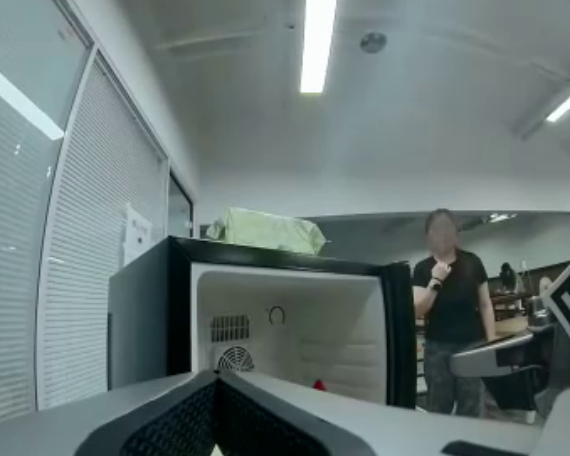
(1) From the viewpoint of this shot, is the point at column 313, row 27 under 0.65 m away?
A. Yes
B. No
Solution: B
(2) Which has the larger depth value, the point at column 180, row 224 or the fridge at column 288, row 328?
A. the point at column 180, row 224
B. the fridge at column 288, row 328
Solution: A
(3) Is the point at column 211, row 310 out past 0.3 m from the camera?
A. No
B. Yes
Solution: B
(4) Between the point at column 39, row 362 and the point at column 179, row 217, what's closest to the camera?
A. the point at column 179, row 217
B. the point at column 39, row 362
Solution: B
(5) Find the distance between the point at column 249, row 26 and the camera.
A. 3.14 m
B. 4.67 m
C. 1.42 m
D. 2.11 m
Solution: D
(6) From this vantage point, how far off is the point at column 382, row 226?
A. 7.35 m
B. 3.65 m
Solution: B
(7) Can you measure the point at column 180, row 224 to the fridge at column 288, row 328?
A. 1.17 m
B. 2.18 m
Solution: B
